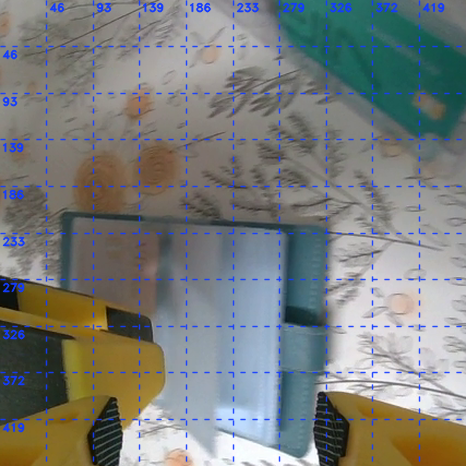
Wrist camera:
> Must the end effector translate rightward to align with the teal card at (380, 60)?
yes
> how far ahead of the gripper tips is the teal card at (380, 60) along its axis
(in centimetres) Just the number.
8.8
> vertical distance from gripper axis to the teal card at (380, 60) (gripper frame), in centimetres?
6.9 up
